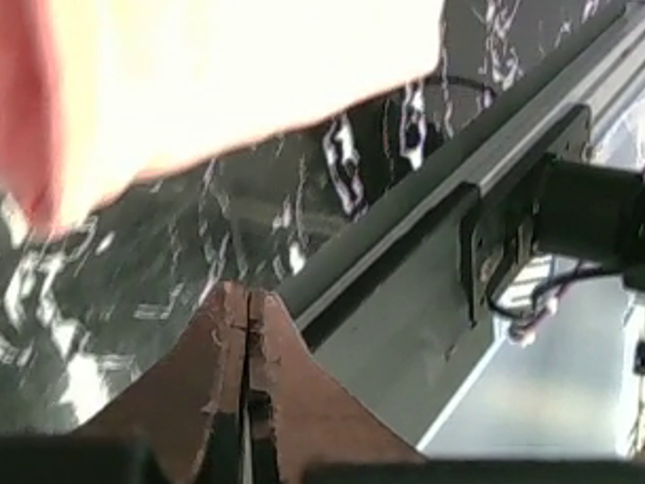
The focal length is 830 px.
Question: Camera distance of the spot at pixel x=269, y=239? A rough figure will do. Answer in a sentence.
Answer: The spot at pixel x=269, y=239 appears at a camera distance of 33 centimeters.

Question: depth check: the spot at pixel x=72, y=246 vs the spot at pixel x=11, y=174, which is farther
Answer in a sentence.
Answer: Of the spot at pixel x=72, y=246 and the spot at pixel x=11, y=174, the one sitting further away is the spot at pixel x=72, y=246.

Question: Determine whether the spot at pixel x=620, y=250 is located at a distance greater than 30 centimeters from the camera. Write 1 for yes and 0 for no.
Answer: 1

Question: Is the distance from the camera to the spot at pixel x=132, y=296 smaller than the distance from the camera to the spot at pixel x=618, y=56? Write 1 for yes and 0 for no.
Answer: 1

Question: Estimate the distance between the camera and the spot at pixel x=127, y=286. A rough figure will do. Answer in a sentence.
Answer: From where the picture was taken, the spot at pixel x=127, y=286 is about 27 centimeters away.

